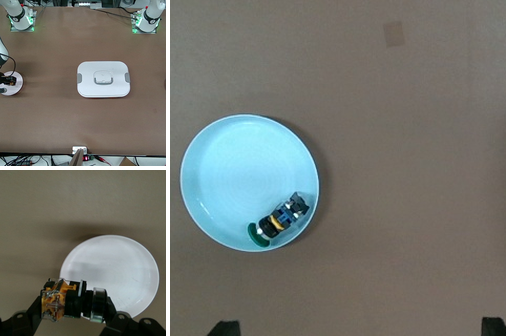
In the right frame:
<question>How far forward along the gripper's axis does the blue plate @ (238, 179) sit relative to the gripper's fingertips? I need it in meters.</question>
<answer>0.390 m</answer>
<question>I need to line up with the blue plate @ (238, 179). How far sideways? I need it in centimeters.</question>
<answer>19.5 cm left</answer>
